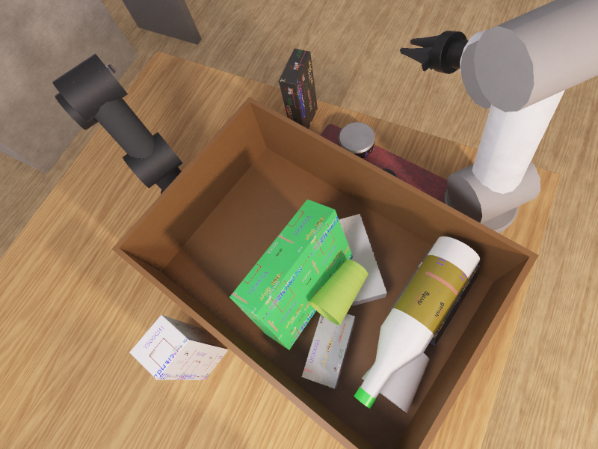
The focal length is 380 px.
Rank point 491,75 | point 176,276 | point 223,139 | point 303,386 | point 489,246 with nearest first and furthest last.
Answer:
point 491,75 → point 489,246 → point 303,386 → point 223,139 → point 176,276

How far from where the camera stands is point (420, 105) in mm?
1755

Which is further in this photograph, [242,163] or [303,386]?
[242,163]

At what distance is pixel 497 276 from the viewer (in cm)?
71.8

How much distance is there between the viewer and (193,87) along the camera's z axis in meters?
1.043

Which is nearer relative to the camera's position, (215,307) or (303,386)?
(303,386)

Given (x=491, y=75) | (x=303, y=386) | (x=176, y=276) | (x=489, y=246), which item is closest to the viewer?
(x=491, y=75)

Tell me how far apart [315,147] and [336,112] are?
236mm

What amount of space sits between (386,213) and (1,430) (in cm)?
89.4

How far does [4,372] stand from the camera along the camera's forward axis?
0.810 metres

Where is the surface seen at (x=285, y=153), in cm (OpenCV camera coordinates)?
(-3.2, -16.6, 88.7)

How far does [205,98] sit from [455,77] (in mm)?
1292

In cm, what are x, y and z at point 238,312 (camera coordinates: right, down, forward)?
(-12.6, 18.2, 79.1)

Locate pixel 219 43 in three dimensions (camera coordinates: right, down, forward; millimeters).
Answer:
(-431, -982, 2071)

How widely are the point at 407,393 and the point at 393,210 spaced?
33.8cm

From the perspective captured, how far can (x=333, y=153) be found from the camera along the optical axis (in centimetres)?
73.3

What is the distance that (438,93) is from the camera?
176.7 cm

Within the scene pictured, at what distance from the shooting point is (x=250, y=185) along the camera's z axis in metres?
0.901

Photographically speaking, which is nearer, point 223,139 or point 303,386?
point 303,386

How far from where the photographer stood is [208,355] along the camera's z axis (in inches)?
27.14

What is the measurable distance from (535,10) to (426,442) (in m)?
0.566

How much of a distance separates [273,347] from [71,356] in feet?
1.419

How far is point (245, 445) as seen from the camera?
700 millimetres
